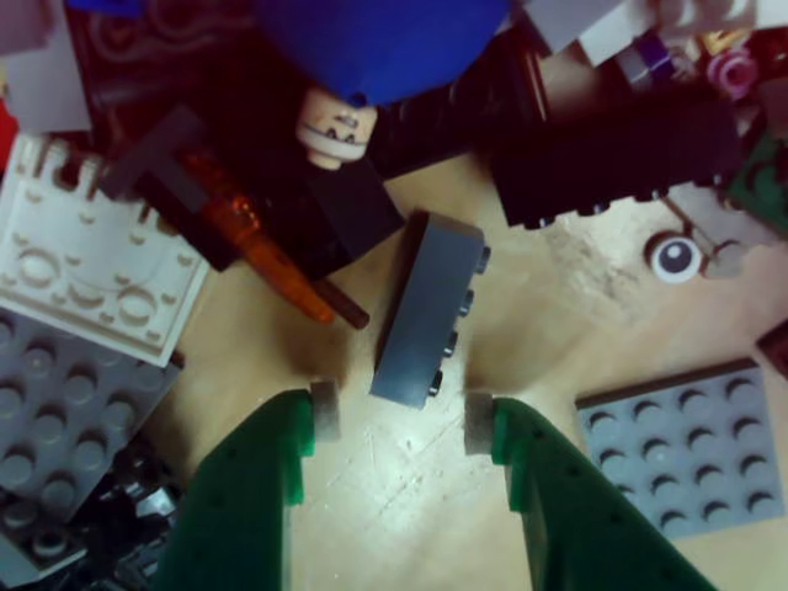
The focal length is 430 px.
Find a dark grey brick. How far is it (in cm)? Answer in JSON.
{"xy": [425, 308], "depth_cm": 11.4}
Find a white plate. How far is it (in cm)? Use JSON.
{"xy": [94, 265], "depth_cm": 10.2}
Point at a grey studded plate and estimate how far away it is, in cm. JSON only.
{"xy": [683, 438], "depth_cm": 12.8}
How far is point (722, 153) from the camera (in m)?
0.088
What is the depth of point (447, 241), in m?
0.109
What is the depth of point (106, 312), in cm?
10.6
